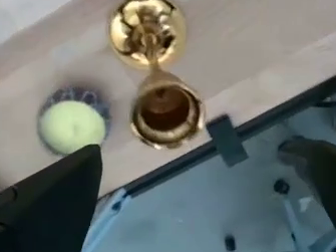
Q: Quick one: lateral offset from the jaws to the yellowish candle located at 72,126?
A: Left 9.6 cm.
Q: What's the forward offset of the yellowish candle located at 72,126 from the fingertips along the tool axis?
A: 15.3 cm.
